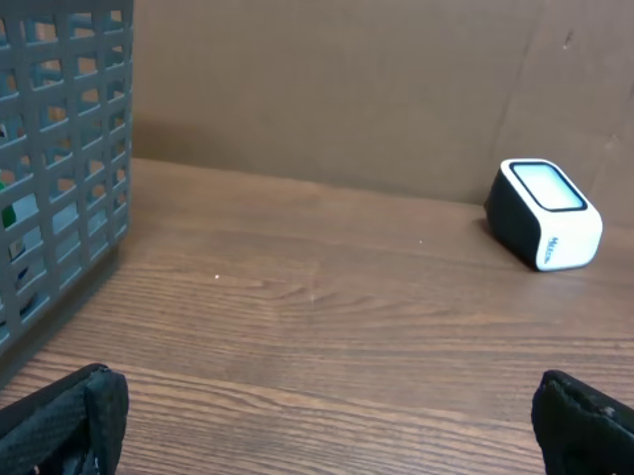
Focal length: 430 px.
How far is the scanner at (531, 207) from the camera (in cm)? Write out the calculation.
Real size ≈ 14.5 cm
Edges: (497, 172), (587, 263)
Apparent size = √((587 - 497)² + (263 - 172)²) = 128 px
Distance from the camera = focal length · real size / apparent size = 430 · 14.5 / 128 = 48.7 cm
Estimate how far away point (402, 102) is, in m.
0.573
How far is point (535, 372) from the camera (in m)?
0.338
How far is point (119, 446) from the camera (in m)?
0.098
